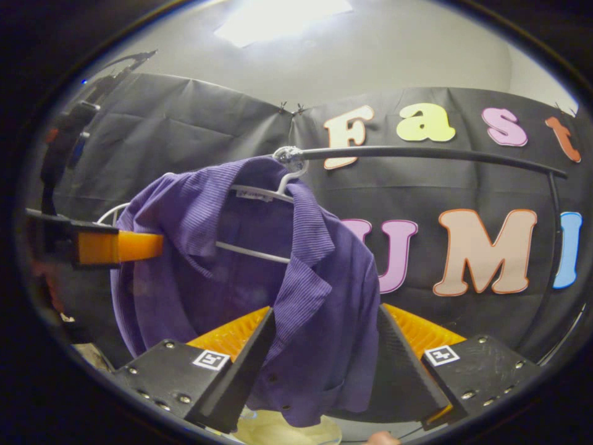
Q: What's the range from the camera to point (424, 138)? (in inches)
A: Close to 22.2 inches.
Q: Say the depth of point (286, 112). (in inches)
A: About 44.5 inches from the camera.
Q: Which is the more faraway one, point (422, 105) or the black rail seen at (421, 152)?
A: Point (422, 105) is the farther one.
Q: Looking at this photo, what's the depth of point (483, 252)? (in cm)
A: 36.4 centimetres from the camera.
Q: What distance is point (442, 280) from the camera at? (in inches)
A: I'd estimate 17.4 inches.
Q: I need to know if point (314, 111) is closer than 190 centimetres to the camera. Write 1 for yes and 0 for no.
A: 1
